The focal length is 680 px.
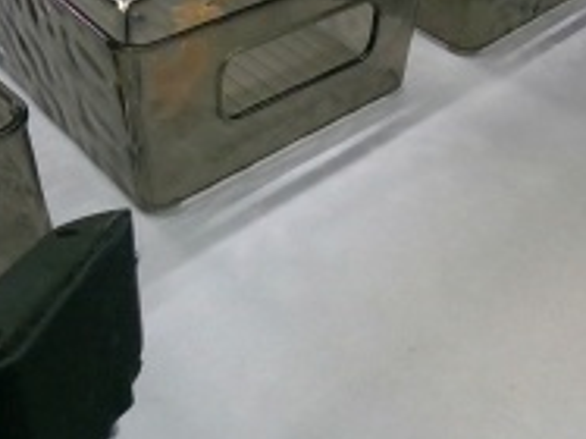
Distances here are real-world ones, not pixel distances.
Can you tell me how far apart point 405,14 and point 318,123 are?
0.206 feet

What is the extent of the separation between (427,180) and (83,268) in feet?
0.742

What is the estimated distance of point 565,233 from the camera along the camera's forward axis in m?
0.272

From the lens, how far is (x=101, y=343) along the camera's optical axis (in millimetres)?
87

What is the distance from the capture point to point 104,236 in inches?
3.60

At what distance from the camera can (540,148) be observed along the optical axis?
0.310 metres

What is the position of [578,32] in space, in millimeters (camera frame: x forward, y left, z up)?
(388, -168, 110)

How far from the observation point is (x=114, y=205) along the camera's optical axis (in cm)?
27.3

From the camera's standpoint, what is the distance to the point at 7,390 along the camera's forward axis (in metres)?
0.066

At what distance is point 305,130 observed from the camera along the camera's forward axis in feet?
0.988

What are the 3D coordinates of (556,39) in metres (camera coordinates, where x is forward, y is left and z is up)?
(0.380, -0.152, 0.104)

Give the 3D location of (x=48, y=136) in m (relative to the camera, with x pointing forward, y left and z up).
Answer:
(0.300, 0.106, 0.036)

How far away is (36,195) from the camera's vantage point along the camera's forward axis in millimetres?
206

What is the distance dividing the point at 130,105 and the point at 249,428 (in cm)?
11.2

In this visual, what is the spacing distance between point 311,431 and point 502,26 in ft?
0.842

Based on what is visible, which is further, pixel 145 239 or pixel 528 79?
pixel 528 79

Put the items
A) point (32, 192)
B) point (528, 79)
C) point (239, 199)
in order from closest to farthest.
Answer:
point (32, 192) → point (239, 199) → point (528, 79)

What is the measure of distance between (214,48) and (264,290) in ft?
0.285

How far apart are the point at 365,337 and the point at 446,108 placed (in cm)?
14.3

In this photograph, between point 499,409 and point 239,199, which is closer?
point 499,409

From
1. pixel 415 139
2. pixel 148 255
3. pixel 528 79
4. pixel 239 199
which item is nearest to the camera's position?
pixel 148 255

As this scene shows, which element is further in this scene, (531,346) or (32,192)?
(531,346)

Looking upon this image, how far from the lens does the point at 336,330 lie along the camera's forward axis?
0.236m
